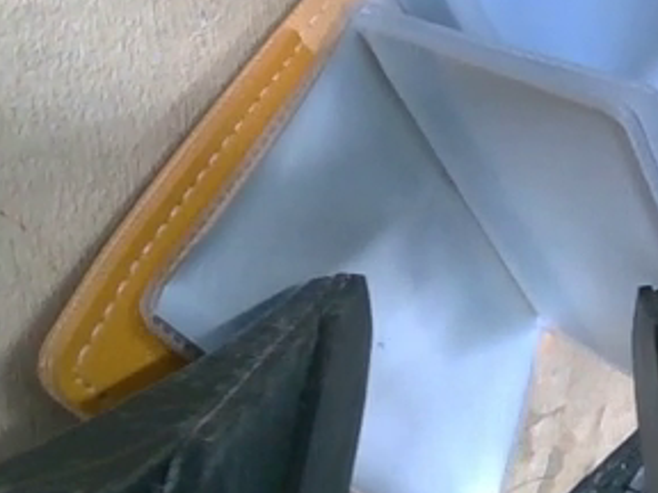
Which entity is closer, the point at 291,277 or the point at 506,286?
the point at 291,277

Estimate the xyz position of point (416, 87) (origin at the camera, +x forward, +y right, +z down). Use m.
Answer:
(0.153, 0.014, -0.025)

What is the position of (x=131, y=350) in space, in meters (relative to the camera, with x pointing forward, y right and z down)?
(0.136, -0.024, 0.013)

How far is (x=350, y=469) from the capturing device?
0.157 m

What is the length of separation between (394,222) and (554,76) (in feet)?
0.170

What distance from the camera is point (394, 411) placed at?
0.173 m

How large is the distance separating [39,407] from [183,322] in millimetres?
19

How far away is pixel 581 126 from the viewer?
0.408 feet

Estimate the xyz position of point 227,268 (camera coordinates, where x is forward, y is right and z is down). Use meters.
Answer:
(0.145, -0.013, 0.003)

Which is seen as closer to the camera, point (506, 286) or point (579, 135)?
point (579, 135)

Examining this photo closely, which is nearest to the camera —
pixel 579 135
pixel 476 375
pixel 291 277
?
pixel 579 135

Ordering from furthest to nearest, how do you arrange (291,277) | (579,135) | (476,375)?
(476,375) > (291,277) > (579,135)

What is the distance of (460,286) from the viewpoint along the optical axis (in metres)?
0.184

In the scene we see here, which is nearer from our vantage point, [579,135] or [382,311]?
[579,135]

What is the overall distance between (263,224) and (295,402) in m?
0.036

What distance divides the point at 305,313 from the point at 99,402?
0.089ft

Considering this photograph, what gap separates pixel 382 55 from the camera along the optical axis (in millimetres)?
153

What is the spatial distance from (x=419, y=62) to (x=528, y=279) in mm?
56

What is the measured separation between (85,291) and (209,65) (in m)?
0.034

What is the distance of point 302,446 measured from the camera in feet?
0.408

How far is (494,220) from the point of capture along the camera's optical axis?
17.1cm

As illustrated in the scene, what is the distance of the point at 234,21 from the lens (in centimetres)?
14.3

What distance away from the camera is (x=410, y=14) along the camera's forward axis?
0.505 ft
